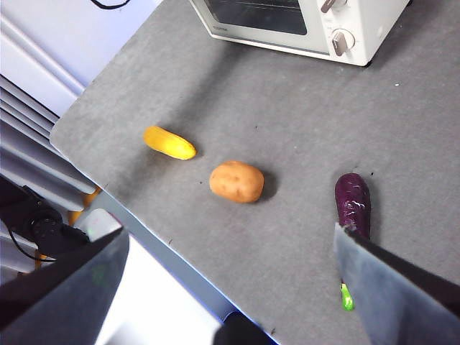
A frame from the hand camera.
**If I nudge the eggplant horizontally to increase its separation from the gripper, does it move right or left? Return JSON.**
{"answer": "right"}

**If you pull the eggplant toward the centre of the photo, on which side of it are you, right or left? Return JSON.**
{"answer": "left"}

